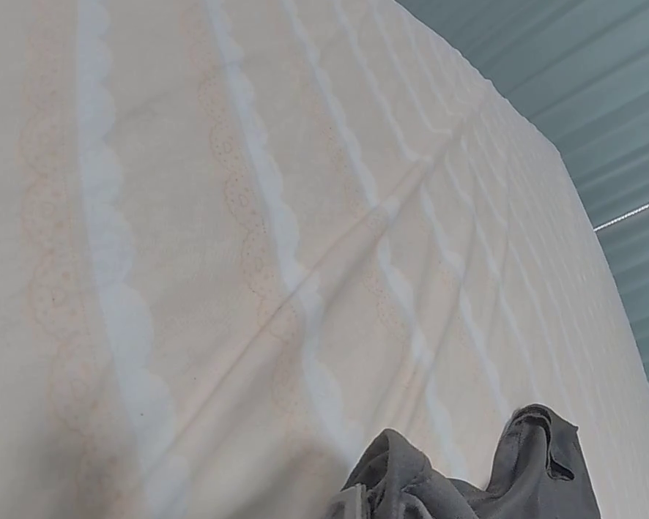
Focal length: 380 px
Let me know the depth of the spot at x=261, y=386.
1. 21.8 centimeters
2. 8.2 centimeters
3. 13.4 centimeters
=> 3
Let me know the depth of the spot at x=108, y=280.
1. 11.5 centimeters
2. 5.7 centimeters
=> 1
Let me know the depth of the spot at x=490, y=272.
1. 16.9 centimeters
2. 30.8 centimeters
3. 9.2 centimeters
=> 2
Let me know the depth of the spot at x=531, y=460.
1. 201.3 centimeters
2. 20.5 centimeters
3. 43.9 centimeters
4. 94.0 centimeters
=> 2
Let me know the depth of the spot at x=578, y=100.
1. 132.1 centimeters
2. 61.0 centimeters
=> 1
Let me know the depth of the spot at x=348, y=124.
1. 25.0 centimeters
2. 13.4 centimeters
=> 1
